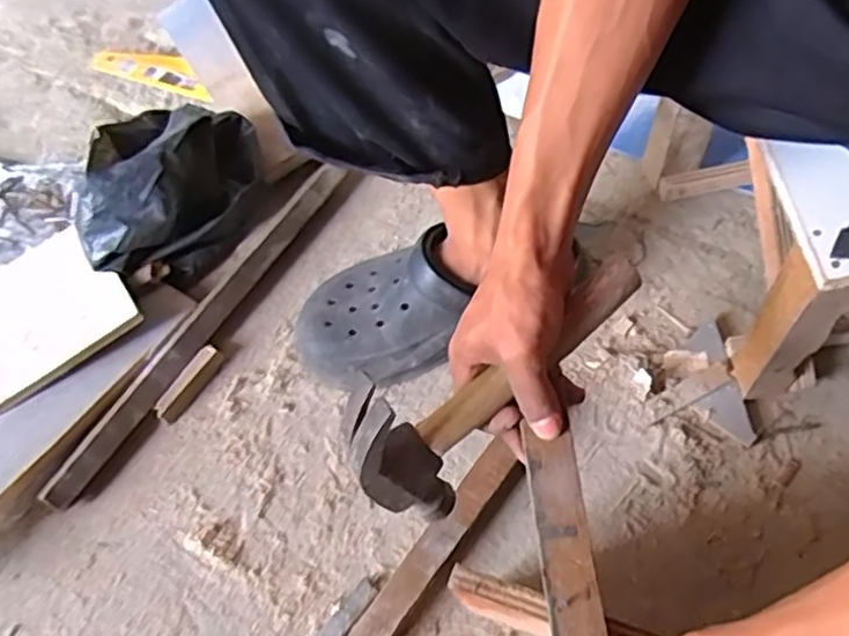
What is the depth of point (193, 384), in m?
0.654
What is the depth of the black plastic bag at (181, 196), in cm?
69.6
